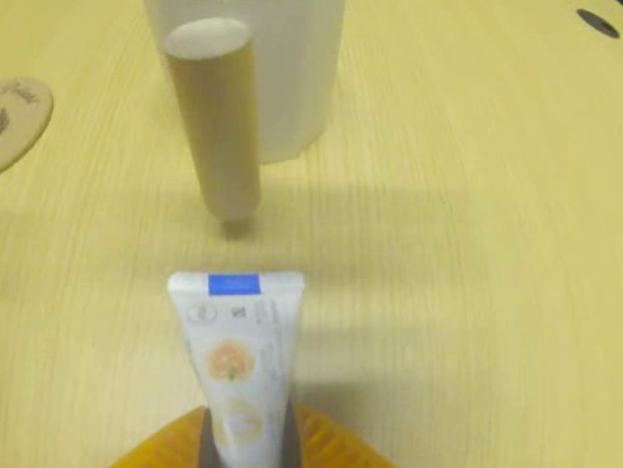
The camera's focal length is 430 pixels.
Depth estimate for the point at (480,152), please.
8.2 inches
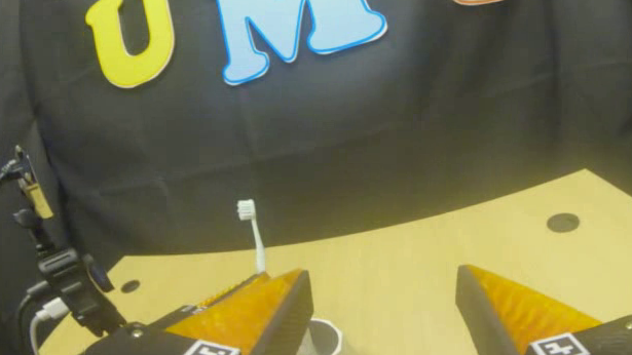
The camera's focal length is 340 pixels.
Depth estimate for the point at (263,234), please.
29.6 inches
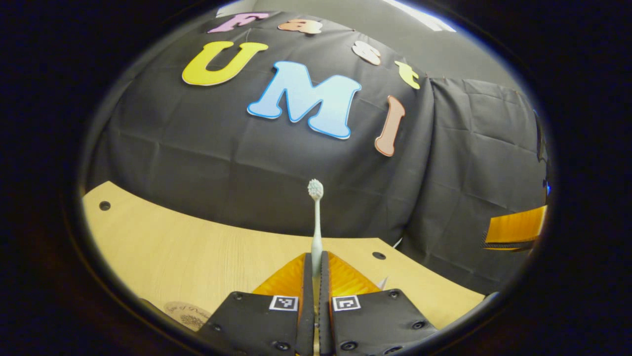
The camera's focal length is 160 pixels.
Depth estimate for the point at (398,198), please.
28.6 inches
